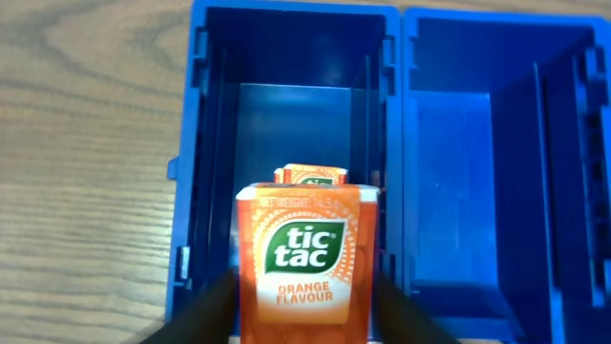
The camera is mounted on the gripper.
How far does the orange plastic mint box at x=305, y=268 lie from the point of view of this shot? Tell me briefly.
The depth is 9.2 cm.
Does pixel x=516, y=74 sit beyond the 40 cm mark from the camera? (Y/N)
N.
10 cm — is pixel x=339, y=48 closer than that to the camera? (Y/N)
N.
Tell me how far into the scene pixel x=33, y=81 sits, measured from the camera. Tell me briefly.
Depth: 21.9 cm.
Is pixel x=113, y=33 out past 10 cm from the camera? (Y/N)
Y.
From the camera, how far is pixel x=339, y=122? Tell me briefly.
22.0 cm or so.
